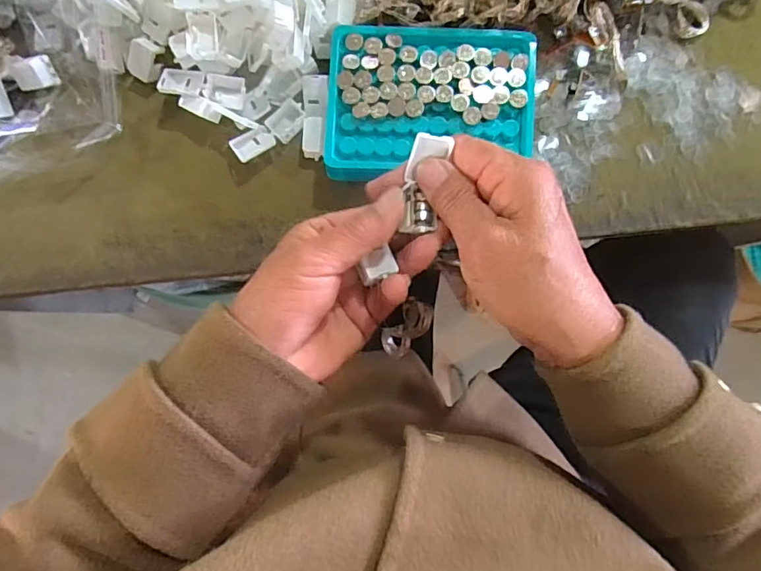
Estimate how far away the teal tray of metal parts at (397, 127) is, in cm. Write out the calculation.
Opposite edges: (327, 103), (535, 104)
Physical size ≈ 13.6 cm
Size in the image = √((535 − 327)² + (104 − 103)²) = 208 px
Focal length ≈ 500 px
Depth = focal length × physical size ÷ size in the image = 500 × 13.6 ÷ 208 = 32.7 cm
